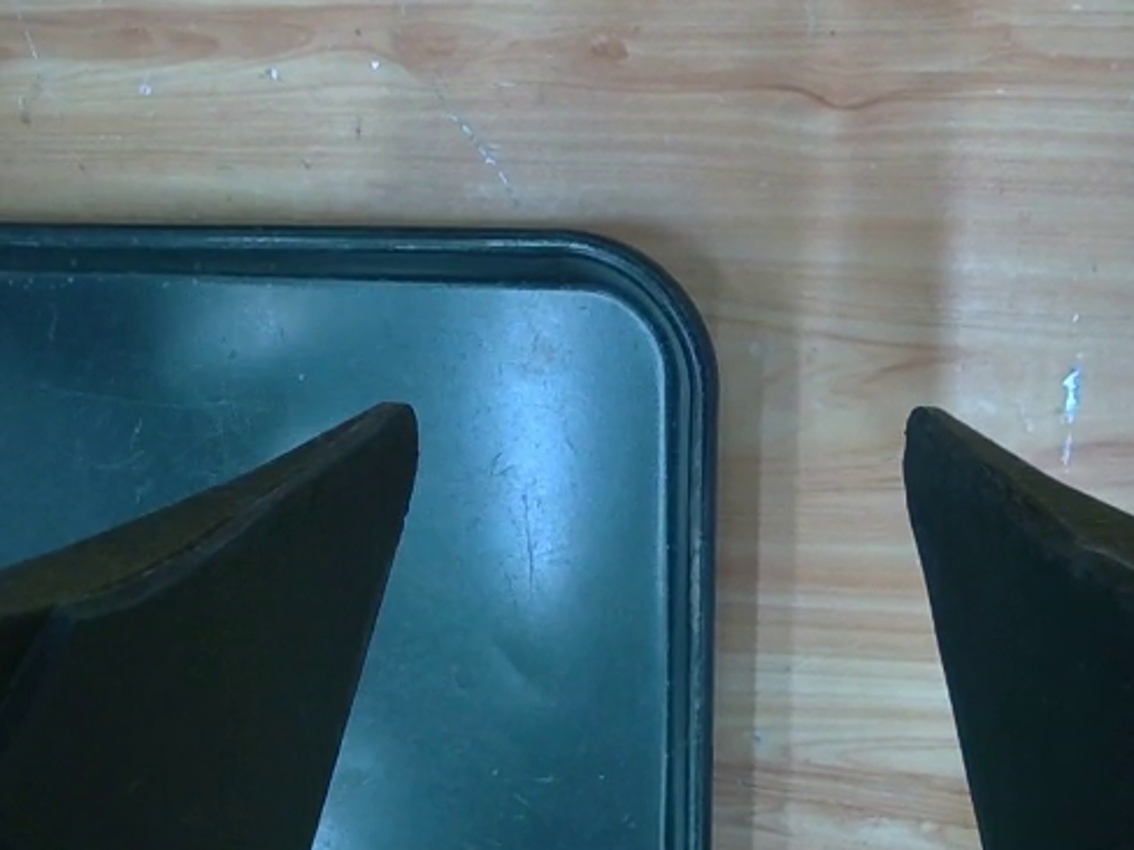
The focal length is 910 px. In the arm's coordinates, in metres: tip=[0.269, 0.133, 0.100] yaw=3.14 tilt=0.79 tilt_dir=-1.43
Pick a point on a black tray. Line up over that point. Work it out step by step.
Black tray: pixel (528, 735)
Spot straight below the gripper: (707, 372)
Offset right in the image ≈ -0.054 m
Offset up in the image ≈ -0.108 m
Image right, in the arm's axes = (cos(yaw), sin(yaw)) = (cos(3.14), sin(3.14)) = (-1.000, 0.002)
Image up, in the arm's axes = (-sin(yaw), cos(yaw)) = (-0.002, -1.000)
Move = offset right × image right + offset up × image up = -0.054 × (-1.000, 0.002) + (-0.108) × (-0.002, -1.000) = (0.054, 0.108) m
Target = tip + move = (0.269, 0.133) + (0.054, 0.108) = (0.323, 0.241) m
Length of the move = √(0.054² + 0.108²) = 0.121 m
Lined up before moving (within 0.02 m)? 0.121 ≥ 0.02, so no
